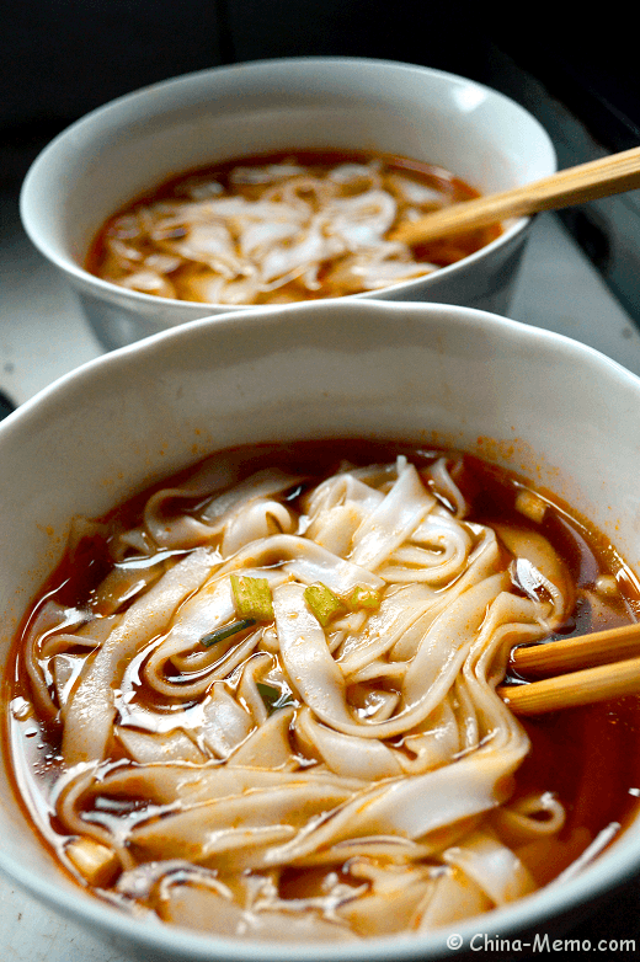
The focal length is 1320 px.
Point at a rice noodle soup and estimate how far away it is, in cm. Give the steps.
Position in the image: (282, 228)
Edges: (90, 254), (496, 228)
Size in pixels = √((496 - 90)² + (254 - 228)²) = 407 px
Actual size ≈ 13.2 cm
Distance = focal length × actual size / size in pixels = 1320 × 13.2 / 407 = 42.8 cm
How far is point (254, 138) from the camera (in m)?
0.457
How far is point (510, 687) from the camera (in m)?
0.291
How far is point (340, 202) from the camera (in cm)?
43.8
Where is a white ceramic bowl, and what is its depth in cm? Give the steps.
Position in the image: (280, 124)
Edges: (25, 191), (545, 135)
Size in pixels = √((545 - 25)² + (191 - 135)²) = 523 px
Actual size ≈ 17.2 cm
Distance = focal length × actual size / size in pixels = 1320 × 17.2 / 523 = 43.4 cm
